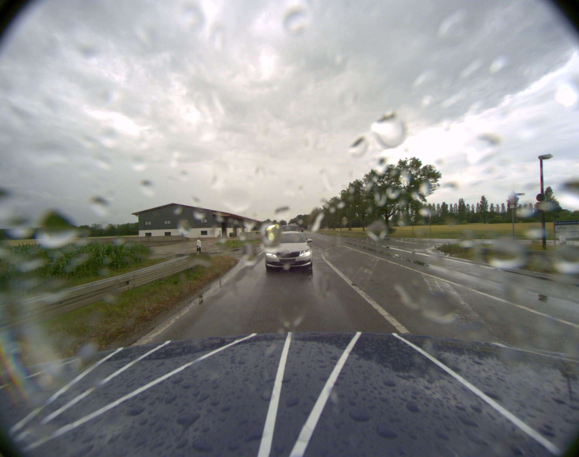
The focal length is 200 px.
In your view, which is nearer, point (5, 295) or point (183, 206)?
point (5, 295)

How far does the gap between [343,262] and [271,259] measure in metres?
3.76

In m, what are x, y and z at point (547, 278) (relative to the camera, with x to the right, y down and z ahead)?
(7.71, 1.44, 6.11)

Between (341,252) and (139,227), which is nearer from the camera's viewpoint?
(341,252)

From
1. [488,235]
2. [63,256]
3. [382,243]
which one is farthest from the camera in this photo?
[488,235]

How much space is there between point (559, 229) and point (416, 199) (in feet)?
63.4

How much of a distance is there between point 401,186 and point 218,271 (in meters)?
39.7

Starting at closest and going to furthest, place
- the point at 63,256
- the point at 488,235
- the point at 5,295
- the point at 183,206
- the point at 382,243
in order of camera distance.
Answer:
the point at 5,295 → the point at 63,256 → the point at 382,243 → the point at 488,235 → the point at 183,206

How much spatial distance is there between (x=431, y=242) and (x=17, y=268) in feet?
86.0

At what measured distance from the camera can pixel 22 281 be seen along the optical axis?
768cm

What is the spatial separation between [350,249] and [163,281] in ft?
39.3

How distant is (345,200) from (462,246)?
133ft

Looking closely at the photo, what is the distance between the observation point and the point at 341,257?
10.8 metres

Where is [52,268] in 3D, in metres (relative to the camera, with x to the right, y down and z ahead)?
(-10.07, 1.60, 8.58)

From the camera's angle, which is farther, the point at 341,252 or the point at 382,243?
the point at 382,243

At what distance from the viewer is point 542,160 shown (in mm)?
9989

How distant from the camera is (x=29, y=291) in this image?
789 centimetres

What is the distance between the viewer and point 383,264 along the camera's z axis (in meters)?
8.59

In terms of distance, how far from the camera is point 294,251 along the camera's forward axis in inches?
288

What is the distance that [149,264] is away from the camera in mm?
13301

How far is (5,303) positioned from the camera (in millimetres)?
7038

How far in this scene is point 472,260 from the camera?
9.18 metres

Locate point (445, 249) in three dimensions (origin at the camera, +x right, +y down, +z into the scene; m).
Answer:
(9.27, 1.10, 12.19)
